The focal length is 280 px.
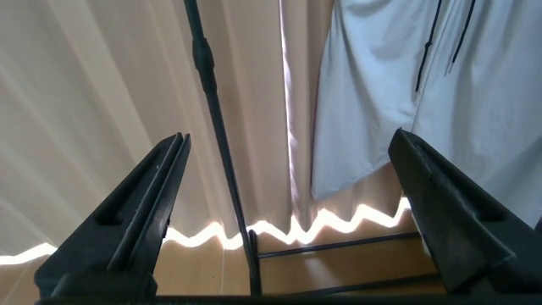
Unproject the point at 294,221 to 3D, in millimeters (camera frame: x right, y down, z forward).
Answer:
(115, 288, 1118)

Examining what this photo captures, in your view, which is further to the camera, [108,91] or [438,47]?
[108,91]

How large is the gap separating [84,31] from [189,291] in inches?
35.26

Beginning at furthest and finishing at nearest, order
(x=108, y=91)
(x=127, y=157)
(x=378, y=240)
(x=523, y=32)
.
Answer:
1. (x=378, y=240)
2. (x=127, y=157)
3. (x=108, y=91)
4. (x=523, y=32)

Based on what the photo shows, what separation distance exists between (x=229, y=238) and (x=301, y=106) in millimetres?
680

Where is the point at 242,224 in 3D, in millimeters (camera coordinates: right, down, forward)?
(-66, 209, 785)

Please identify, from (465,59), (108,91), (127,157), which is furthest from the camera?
(127,157)

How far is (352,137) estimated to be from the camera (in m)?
0.757

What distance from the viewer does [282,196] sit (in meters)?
1.010

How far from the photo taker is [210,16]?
63.0 cm

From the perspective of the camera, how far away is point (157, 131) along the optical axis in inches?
31.17

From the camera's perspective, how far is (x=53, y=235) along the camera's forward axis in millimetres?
1171

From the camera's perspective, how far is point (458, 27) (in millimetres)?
459

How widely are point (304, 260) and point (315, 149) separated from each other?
474 mm

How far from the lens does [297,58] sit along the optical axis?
65.1 cm

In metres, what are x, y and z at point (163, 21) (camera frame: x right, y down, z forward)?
(-0.237, -0.298, 0.639)

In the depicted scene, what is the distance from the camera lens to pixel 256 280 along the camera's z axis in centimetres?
97.8

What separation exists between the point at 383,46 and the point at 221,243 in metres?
0.955

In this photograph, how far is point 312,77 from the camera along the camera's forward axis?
701mm

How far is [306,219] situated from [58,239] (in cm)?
107.0

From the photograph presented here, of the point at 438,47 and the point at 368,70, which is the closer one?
the point at 438,47

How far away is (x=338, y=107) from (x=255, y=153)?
326mm

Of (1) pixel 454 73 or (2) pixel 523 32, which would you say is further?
(1) pixel 454 73
